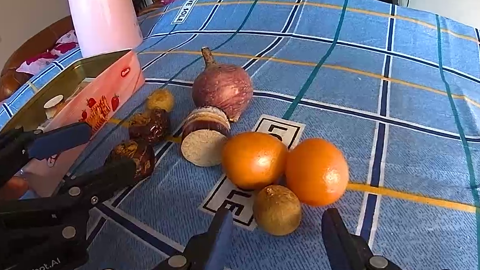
Across, is the small brown kiwi-like fruit bigger than 1 cm?
Answer:
yes
Please tell me whether the small brown kiwi-like fruit or the round purple root is farther from the camera.
Answer:
round purple root
Guess how far the blue checked cloth is from the lens. Report lengths in centimeters.
Answer:
19.8
